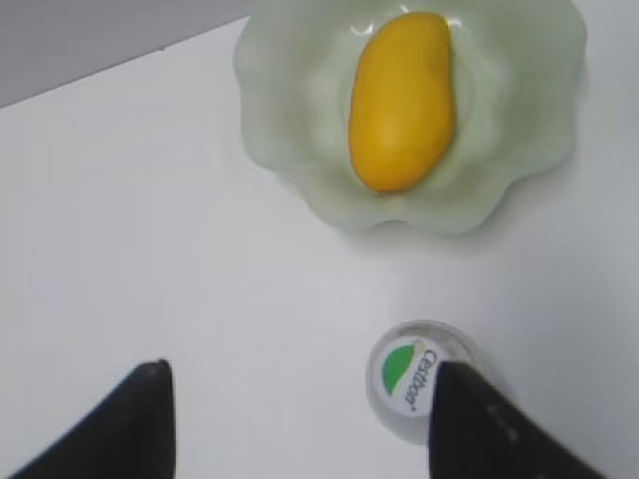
Question: From the gripper, is the bottle cap @ (411, 379) toward the right or left edge of the image?
(A) right (B) left
Answer: (A) right

Question: If the mango @ (401, 95) stays put, which way does the plate @ (285, 77) go to reach it, right or left?
(A) left (B) right
Answer: (B) right

Question: Does the plate @ (285, 77) need to move down or up in the image so that it reaches the bottle cap @ (411, 379)?
(A) down (B) up
Answer: (A) down

Question: I need the image direction: is the mango @ (401, 95) up or down from the bottle cap @ (411, 379) in this shot?
(A) up (B) down
Answer: (A) up

Question: The bottle cap @ (411, 379) is fixed. To meet it, should the plate @ (285, 77) go farther from the camera or closer to the camera? Choose one of those two.
(A) closer (B) farther
Answer: (A) closer

